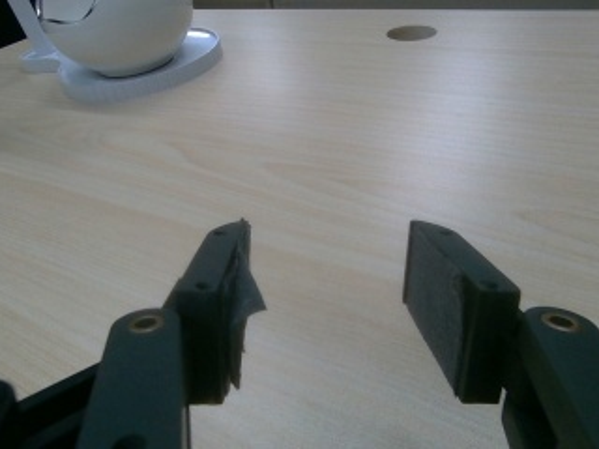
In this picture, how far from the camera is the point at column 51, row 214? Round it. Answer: It's about 25 cm away.
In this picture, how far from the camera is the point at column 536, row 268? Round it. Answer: It's about 18 cm away.
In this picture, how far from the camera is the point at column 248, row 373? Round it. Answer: It's about 16 cm away.
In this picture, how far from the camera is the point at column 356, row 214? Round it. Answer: It's about 22 cm away.
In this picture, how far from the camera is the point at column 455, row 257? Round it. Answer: It's about 8 cm away.
